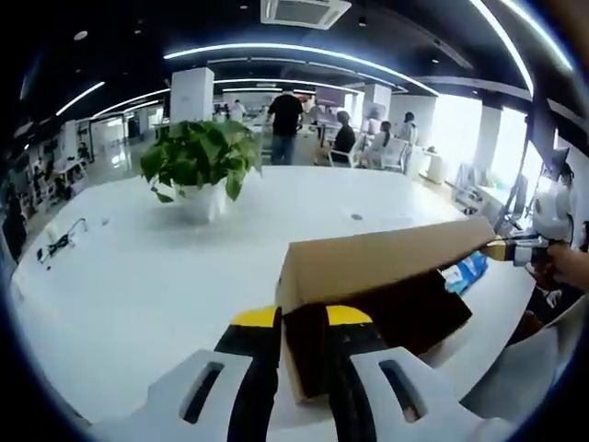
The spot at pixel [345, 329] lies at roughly 75 mm from the camera.
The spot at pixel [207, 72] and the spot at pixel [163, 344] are 5869 mm apart.
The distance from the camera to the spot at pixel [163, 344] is 207 mm.
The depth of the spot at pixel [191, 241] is 446 mm.
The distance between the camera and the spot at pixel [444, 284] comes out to 267 mm.
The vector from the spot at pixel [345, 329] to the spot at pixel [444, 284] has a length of 313 mm.
